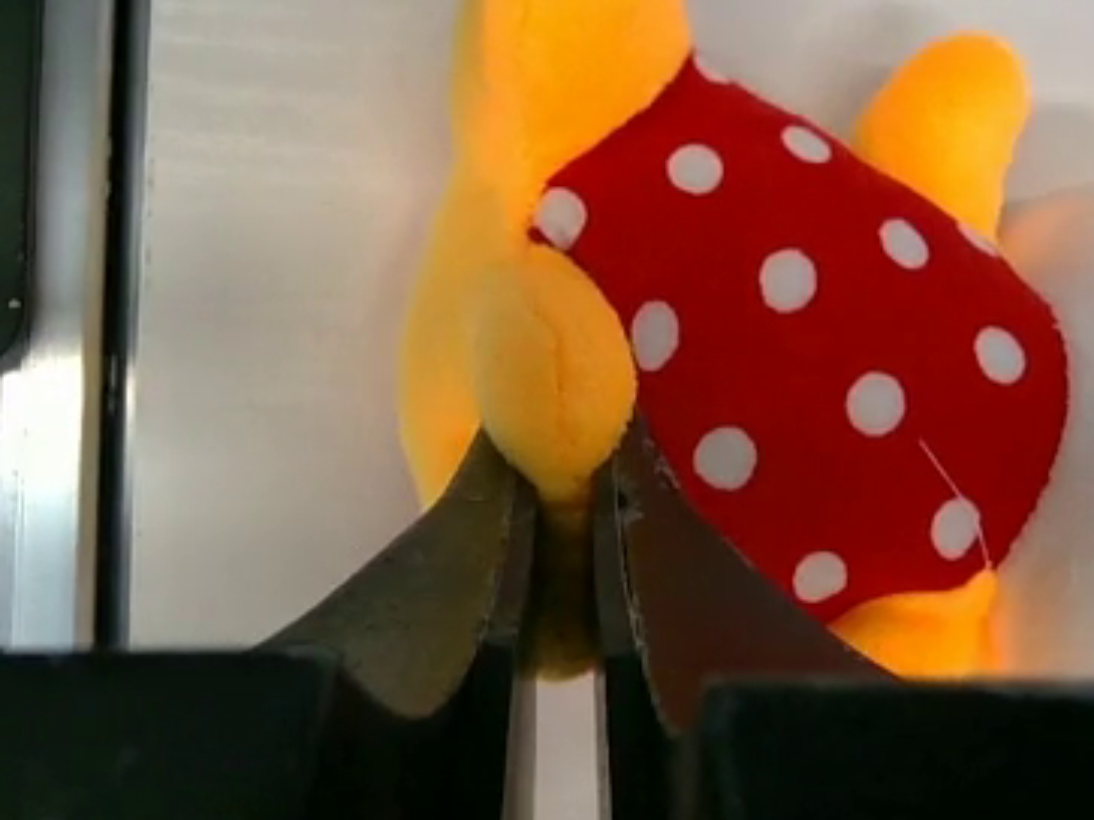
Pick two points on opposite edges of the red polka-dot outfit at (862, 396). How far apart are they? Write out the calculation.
Actual size ≈ 7.3 cm
Endpoints: (614, 133), (1007, 550)
Size in the image = sqrt((1007 - 614)^2 + (550 - 133)^2) = 573 px
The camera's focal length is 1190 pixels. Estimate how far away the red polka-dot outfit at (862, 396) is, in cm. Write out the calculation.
Depth = focal length * actual size / size in the image = 1190 * 7.3 / 573 = 15.2 cm
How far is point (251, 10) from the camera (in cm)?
18.7
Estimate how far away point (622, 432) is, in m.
0.125
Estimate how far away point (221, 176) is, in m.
0.183
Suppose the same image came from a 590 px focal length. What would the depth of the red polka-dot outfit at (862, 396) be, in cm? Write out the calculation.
Depth = focal length * actual size / size in the image = 590 * 7.3 / 573 = 7.5 cm
